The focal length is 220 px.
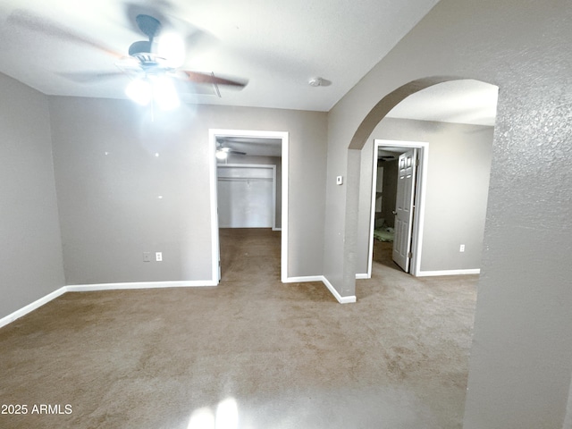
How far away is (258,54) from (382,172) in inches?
259

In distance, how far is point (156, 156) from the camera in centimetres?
279

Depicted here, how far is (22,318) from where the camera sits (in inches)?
87.2

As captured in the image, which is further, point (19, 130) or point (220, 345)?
point (19, 130)

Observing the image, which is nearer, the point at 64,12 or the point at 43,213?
the point at 64,12

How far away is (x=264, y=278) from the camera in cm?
329

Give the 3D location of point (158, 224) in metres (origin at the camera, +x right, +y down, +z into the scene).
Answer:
(-1.67, 0.13, 2.89)

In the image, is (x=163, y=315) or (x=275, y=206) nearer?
(x=163, y=315)

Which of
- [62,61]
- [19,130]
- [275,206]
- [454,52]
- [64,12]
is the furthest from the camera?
[275,206]

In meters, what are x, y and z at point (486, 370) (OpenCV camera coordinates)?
(0.89, 0.69, 0.97)

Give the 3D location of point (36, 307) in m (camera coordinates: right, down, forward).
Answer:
(-2.72, 1.01, 2.40)

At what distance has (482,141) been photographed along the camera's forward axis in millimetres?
3344

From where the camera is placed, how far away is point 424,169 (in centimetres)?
329

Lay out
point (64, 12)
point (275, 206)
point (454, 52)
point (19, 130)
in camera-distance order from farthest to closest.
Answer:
point (275, 206) → point (19, 130) → point (64, 12) → point (454, 52)

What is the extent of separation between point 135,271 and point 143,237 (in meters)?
0.46

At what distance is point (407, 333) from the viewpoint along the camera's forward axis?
6.80ft

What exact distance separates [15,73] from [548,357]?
4126 millimetres

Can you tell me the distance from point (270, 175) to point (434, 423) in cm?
628

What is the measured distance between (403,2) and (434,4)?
18 centimetres

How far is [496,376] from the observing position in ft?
3.07

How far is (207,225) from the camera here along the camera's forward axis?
117 inches

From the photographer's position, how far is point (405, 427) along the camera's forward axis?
4.08ft

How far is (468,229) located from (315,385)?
3.44 metres
